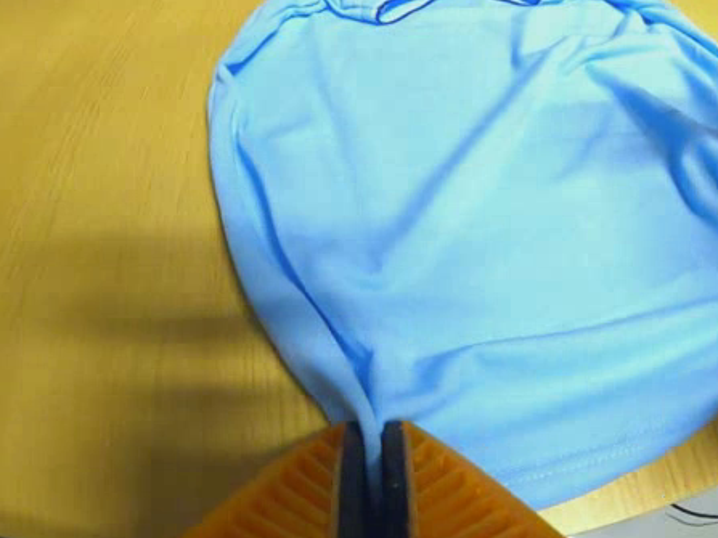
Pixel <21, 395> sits fifteen centimetres from the camera.
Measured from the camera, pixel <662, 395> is fourteen centimetres away.
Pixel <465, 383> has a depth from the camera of fifteen centimetres.
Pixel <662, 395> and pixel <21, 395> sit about twenty-two centimetres from each other.
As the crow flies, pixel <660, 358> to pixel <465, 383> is seven centimetres.
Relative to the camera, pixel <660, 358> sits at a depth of fifteen centimetres.
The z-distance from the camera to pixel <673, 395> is fourteen centimetres.
